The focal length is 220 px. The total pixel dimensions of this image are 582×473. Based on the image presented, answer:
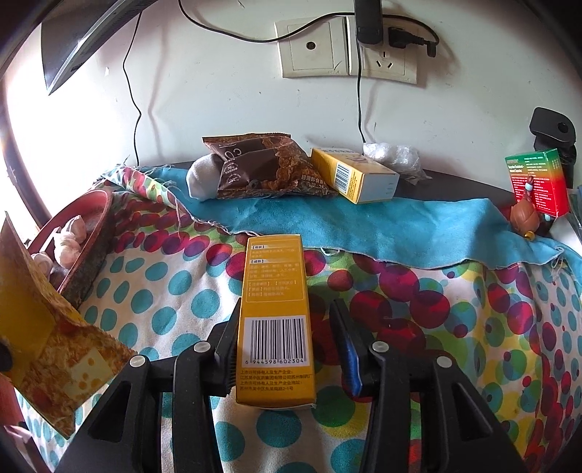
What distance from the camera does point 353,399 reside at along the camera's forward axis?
0.298 ft

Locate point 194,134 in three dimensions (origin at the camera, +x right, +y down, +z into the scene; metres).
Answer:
(-0.155, -0.180, 0.302)

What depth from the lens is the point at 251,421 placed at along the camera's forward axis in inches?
3.35

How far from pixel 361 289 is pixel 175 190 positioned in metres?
0.222

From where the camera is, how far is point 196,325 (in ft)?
0.427

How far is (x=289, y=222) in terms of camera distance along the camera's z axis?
18.7cm

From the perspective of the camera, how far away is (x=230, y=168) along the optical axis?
0.179 metres

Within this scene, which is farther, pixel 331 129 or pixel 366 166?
pixel 331 129

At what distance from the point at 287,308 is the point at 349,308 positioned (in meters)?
0.049

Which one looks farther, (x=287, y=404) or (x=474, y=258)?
(x=474, y=258)

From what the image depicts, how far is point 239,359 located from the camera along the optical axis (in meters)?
0.081

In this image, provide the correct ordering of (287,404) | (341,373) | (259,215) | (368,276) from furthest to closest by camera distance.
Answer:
(259,215)
(368,276)
(341,373)
(287,404)

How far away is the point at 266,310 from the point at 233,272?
0.212 ft

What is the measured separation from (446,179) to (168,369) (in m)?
0.323

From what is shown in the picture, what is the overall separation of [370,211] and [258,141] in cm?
12.2

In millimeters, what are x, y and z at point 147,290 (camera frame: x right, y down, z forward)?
(-118, 35, 153)

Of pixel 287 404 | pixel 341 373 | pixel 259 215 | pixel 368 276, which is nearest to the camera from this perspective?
pixel 287 404

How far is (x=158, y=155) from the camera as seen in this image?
35.8 centimetres

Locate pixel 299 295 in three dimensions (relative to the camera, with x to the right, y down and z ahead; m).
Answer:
(0.004, 0.023, 0.103)

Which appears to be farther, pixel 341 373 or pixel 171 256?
pixel 171 256

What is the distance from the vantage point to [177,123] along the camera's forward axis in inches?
11.64

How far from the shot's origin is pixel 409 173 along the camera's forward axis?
21.5cm

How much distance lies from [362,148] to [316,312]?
227 millimetres
